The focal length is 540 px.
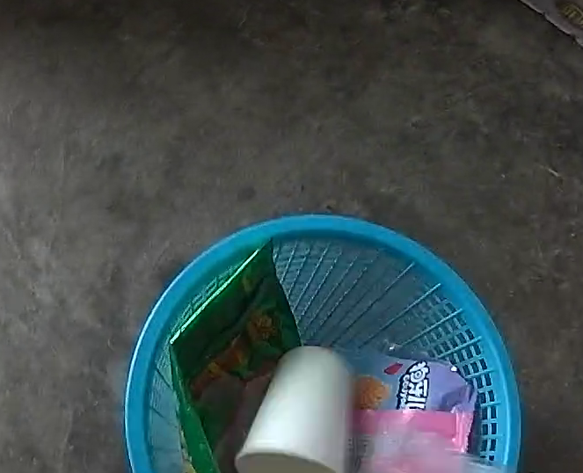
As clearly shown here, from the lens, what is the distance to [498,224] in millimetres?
602

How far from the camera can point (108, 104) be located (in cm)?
55.6

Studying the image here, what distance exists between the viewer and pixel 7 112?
1.742 ft

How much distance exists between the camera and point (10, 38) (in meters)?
0.572

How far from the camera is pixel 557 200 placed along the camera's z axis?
0.647m

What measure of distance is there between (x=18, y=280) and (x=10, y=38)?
0.321 meters

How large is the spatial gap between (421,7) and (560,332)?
0.502 meters

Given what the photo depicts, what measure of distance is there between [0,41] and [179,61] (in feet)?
0.765

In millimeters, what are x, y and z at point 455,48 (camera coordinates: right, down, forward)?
(219, -278, 718)

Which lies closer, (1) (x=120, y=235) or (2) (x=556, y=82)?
(1) (x=120, y=235)

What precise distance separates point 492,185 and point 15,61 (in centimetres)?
58.7

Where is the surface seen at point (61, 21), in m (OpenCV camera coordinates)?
(-0.285, -0.280, 0.594)

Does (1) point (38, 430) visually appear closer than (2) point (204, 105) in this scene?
Yes

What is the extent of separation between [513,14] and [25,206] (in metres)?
0.772

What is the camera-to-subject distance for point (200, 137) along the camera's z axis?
560 millimetres

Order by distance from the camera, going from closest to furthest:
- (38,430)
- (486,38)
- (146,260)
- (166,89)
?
(38,430)
(146,260)
(166,89)
(486,38)

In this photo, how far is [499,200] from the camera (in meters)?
0.618

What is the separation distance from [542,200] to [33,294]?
588 mm

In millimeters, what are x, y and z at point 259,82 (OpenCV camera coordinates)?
(-39, -179, 607)

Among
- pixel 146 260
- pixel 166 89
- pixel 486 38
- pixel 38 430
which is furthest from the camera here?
pixel 486 38

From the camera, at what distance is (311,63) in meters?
0.636

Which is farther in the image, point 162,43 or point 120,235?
point 162,43

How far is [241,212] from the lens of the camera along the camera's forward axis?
1.752 ft
